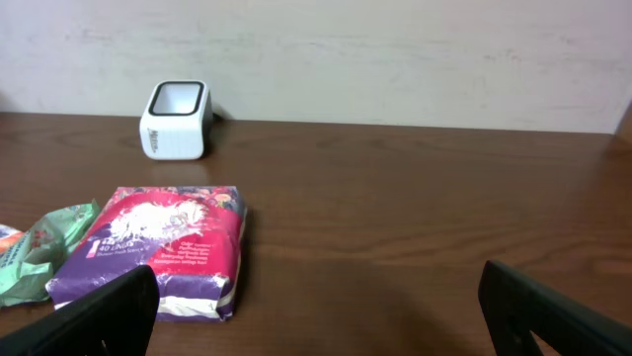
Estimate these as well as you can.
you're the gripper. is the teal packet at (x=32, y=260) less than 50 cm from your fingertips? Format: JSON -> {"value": true}
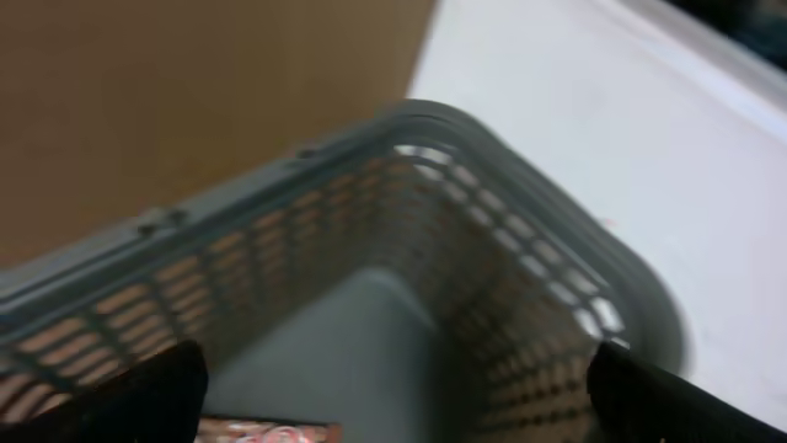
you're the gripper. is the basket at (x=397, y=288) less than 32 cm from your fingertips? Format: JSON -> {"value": false}
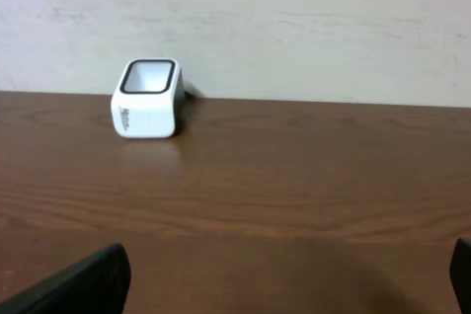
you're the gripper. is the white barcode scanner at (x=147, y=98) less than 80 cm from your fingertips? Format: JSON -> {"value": true}
